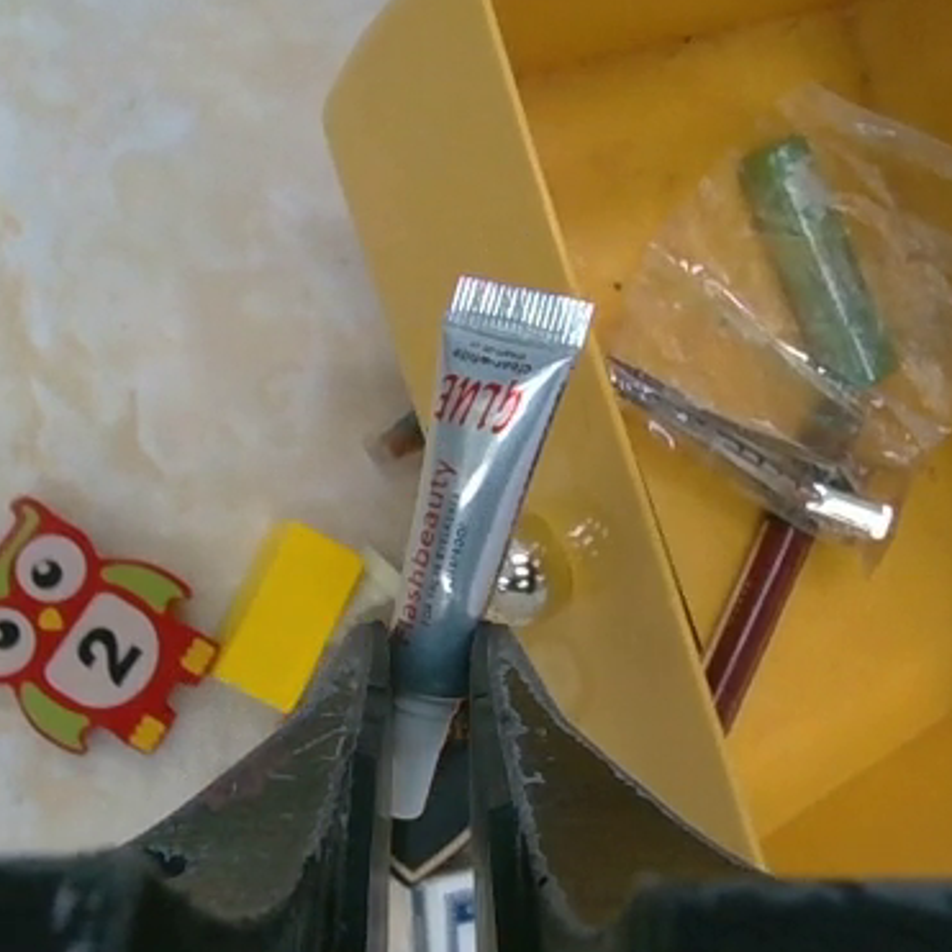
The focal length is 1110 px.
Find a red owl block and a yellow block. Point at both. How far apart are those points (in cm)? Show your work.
Red owl block: at (62, 632), depth ≈ 29.7 cm
Yellow block: at (304, 576), depth ≈ 32.0 cm
Difference across the image ≈ 6.3 cm
Depth difference = 32.0 − 29.7 = 2.3 cm
Total distance = √(difference across the image² + depth difference²) = √(6.3² + 2.3²) = 6.7 cm
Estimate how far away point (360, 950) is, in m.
0.09
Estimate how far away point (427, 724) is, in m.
0.14
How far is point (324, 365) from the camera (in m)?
0.35
